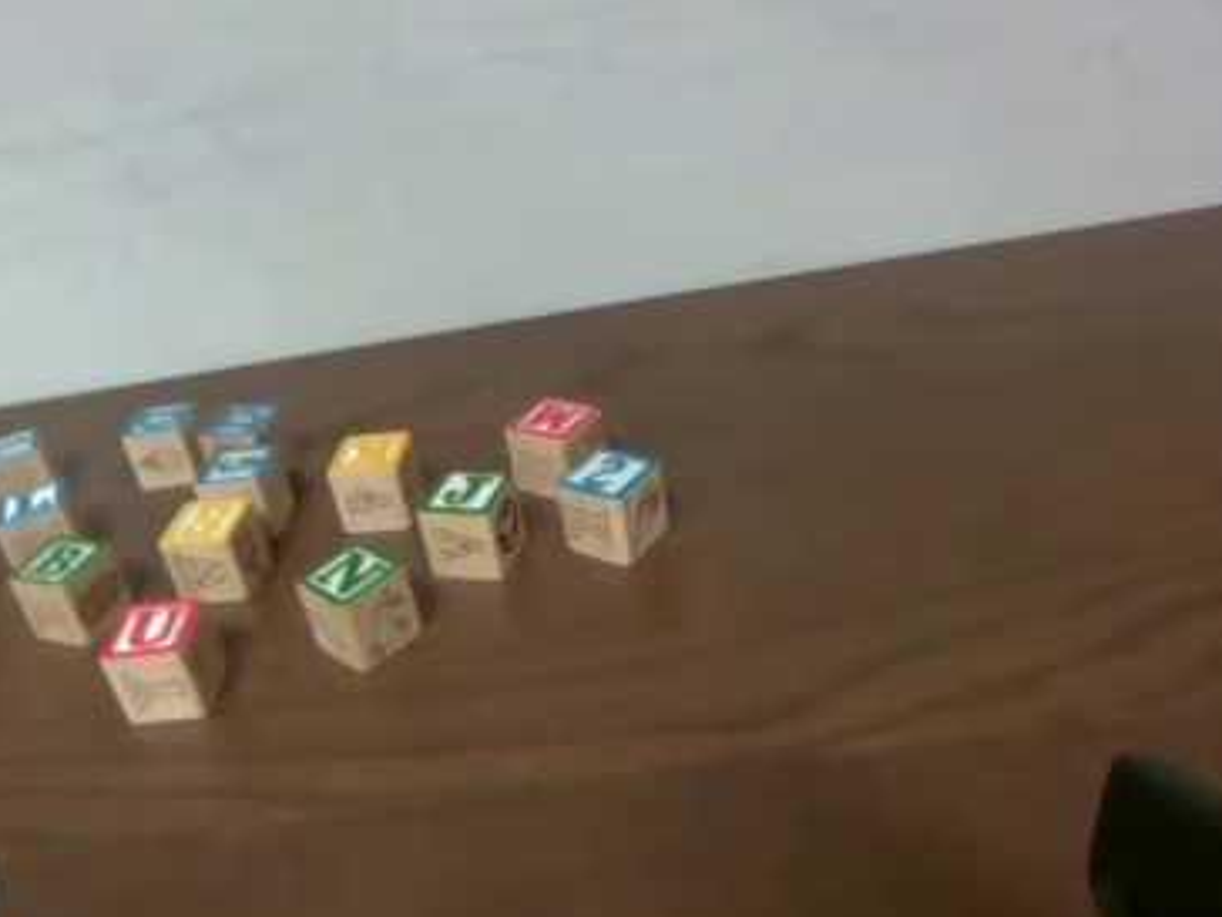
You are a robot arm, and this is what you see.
| the yellow-faced cube at (219, 555) grip opening (millimetres) | 40 |
| the K-sided block at (360, 596) camera range (millimetres) | 371 |
| the K-sided block at (360, 596) width, estimated (millimetres) | 39 |
| the yellow-faced cube at (219, 555) distance from the K-sided block at (360, 596) (millimetres) | 80 |
